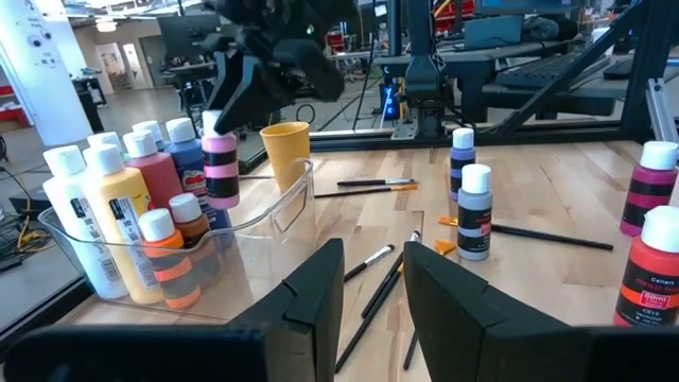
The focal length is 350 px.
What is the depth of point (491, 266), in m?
0.355
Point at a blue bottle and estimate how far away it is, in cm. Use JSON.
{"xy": [463, 153], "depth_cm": 45.3}
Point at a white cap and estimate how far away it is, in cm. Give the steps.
Pixel: (661, 224)
Edges: (659, 206), (659, 249)
Apparent size = 249 - 206 = 43 px
Actual size ≈ 3.0 cm
Depth = focal length · actual size / apparent size = 350 · 3.0 / 43 = 24.4 cm
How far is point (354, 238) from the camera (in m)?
0.434
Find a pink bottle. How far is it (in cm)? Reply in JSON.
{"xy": [154, 163], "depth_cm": 35.2}
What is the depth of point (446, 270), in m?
0.083
